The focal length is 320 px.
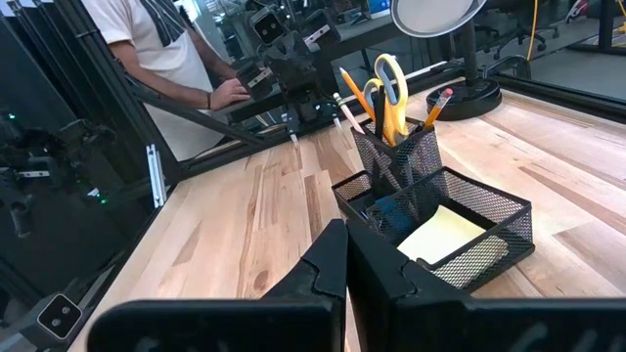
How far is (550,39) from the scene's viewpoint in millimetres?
3191

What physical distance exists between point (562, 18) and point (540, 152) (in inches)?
156.37

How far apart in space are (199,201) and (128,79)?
0.998ft

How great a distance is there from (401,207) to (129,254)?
0.462 m

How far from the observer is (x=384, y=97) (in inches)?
14.08

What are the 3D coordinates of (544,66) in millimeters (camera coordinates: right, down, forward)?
(2014, -991, 2792)

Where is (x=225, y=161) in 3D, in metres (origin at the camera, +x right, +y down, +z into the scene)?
(-0.223, -0.037, 0.766)

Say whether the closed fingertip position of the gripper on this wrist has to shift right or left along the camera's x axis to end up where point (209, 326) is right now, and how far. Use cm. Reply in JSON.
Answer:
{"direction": "left", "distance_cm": 2.2}

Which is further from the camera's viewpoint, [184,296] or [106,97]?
[106,97]

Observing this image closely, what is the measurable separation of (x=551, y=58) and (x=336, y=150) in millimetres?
3278

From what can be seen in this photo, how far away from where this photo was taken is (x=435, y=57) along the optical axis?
0.922 meters

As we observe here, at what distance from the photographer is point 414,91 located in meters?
0.733

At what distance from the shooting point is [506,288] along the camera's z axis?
25.2 centimetres

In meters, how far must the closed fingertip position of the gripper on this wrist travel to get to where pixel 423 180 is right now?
0.244

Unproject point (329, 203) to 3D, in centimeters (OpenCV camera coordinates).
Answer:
(1.6, 3.8, 45.5)

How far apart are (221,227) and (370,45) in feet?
2.498

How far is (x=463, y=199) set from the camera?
0.331 meters

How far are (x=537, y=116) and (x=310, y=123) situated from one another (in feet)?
1.456

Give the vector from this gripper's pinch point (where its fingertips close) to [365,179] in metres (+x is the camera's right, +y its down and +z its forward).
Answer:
(0.053, -0.016, 0.319)

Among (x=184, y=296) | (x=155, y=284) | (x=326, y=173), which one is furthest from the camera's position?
(x=326, y=173)

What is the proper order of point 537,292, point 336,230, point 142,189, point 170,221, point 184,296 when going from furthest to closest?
point 142,189
point 170,221
point 184,296
point 537,292
point 336,230

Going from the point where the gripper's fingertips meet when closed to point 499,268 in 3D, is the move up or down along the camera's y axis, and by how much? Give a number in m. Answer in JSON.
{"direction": "down", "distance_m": 0.058}

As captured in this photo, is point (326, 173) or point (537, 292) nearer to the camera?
point (537, 292)

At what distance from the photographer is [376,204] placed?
0.323 meters

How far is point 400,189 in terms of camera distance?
1.111 ft

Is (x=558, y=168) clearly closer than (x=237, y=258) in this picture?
Yes

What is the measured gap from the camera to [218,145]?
32.94 inches
